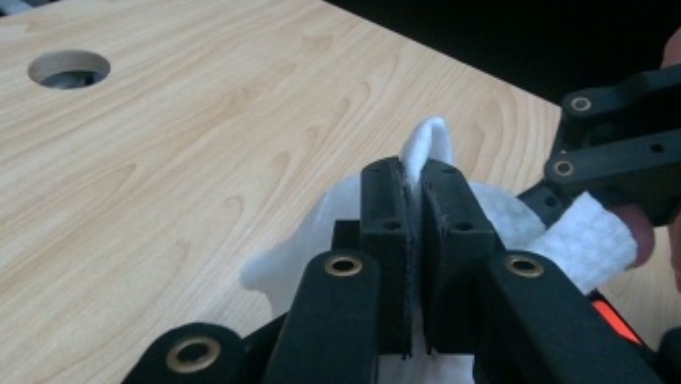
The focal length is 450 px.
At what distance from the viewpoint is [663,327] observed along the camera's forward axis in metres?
0.250

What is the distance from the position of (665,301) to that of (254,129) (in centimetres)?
28.6

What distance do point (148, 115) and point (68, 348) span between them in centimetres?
15.9

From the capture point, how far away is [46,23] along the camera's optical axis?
354mm

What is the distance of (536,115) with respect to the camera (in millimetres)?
386

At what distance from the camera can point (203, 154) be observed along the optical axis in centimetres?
28.5

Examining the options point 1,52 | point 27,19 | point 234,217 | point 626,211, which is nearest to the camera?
point 626,211

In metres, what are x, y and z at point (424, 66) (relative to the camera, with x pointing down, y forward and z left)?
(-0.118, 0.410, -0.079)

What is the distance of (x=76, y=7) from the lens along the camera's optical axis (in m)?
0.376

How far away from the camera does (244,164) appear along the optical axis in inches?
11.20

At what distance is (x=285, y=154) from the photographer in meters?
0.298

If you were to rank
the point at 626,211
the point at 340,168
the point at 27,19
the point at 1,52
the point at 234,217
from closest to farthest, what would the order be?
the point at 626,211
the point at 234,217
the point at 340,168
the point at 1,52
the point at 27,19

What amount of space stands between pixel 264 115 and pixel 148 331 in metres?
0.169

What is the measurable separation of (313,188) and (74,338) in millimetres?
143

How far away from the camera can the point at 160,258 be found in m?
0.230

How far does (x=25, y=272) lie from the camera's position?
0.214 metres

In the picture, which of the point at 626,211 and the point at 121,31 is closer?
the point at 626,211

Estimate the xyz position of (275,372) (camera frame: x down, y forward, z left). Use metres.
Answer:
(0.021, 0.053, 0.008)

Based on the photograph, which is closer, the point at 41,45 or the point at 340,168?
the point at 340,168

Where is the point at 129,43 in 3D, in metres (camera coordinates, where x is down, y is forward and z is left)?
(-0.116, 0.354, 0.164)

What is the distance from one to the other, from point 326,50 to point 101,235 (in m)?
0.249

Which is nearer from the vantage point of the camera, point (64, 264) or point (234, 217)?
point (64, 264)

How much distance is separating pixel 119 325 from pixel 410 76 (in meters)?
0.298
